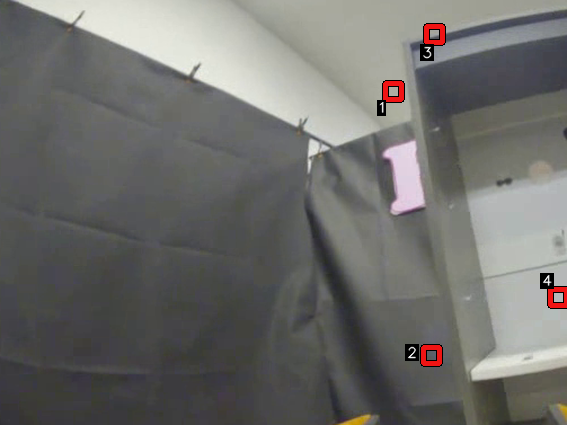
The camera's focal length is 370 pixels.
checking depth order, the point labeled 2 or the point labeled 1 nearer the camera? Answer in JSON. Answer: {"result": "point labeled 2"}
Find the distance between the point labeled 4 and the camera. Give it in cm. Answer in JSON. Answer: {"result_cm": 50.7}
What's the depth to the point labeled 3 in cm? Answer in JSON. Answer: {"result_cm": 54.0}
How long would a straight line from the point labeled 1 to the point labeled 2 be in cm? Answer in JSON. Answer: {"result_cm": 230.8}
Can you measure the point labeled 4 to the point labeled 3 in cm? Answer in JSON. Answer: {"result_cm": 61.9}
